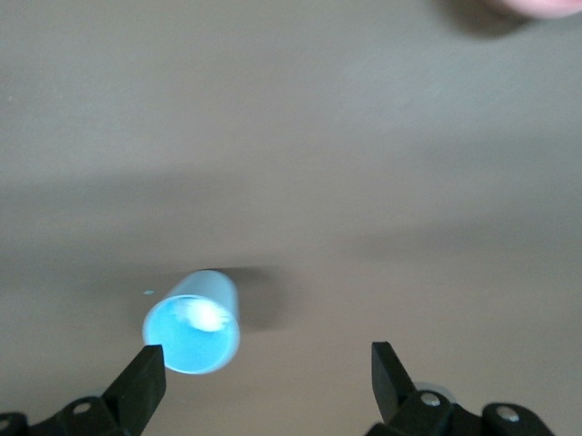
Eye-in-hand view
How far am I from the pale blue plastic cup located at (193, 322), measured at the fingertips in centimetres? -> 20.6 cm.
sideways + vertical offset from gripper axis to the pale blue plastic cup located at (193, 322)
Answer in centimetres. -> Left: 8.6 cm, then down: 6.3 cm.
